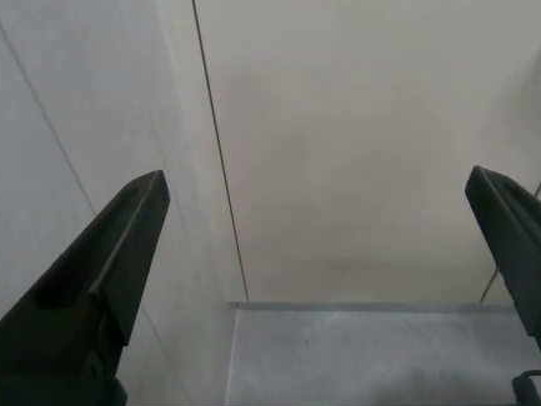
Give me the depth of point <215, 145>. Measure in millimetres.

458 millimetres.

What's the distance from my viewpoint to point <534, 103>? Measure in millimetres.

The depth is 405 millimetres.

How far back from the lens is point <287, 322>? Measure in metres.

I'd estimate 0.78 metres.

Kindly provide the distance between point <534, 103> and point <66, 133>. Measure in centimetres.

Around 43 centimetres, point to point.

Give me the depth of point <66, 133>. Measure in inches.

About 9 inches.

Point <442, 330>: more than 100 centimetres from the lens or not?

no

